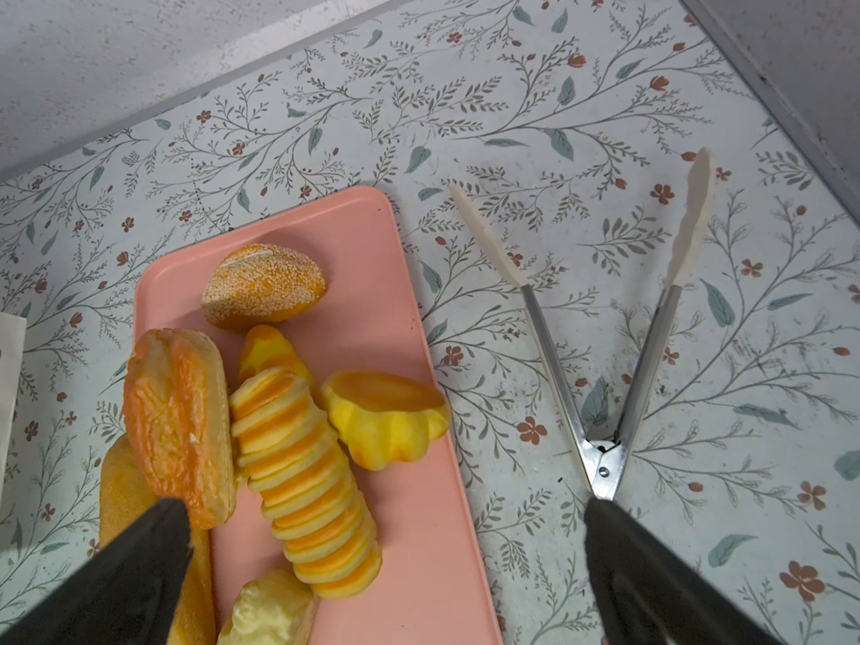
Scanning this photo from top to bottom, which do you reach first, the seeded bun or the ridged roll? The seeded bun
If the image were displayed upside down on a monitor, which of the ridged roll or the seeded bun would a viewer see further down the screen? The seeded bun
